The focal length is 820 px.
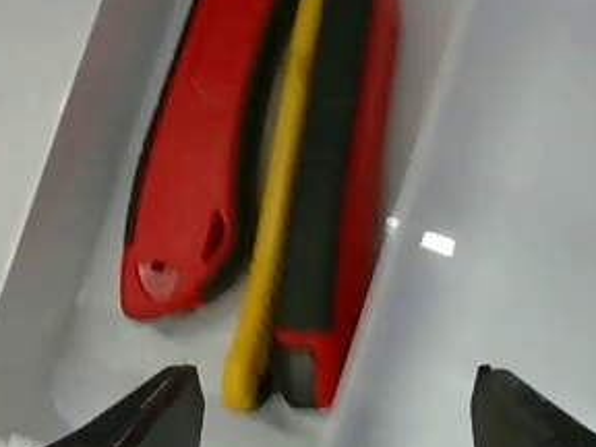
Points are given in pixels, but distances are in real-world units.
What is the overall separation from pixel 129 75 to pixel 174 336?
8.4cm

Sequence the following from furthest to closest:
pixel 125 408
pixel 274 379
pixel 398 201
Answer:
pixel 398 201 → pixel 274 379 → pixel 125 408

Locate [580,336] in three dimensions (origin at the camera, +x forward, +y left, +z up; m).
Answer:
(0.234, -0.083, -0.033)

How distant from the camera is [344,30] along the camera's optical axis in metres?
0.238

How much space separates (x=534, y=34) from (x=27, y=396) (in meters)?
0.199

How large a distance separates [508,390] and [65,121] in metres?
0.166

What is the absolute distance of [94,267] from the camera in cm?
27.1

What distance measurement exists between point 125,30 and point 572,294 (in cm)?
15.8

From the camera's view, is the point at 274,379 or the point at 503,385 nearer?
the point at 503,385

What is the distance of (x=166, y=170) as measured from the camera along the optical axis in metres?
0.254

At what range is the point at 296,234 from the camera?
0.738ft

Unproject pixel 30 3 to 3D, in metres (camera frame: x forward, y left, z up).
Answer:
(0.303, 0.097, 0.079)

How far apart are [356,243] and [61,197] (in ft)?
0.302

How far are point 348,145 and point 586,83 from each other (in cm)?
7.9

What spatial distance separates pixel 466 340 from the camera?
24.1 centimetres

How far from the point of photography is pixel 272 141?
260 mm

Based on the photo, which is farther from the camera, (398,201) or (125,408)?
(398,201)

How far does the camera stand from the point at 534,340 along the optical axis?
23.7 centimetres

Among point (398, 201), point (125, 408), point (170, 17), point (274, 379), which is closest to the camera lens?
point (125, 408)

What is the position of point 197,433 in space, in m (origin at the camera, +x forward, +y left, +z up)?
(0.150, 0.018, -0.039)

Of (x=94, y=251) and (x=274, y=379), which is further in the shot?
(x=94, y=251)

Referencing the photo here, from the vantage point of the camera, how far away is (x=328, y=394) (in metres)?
0.218

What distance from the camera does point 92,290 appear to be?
270 mm
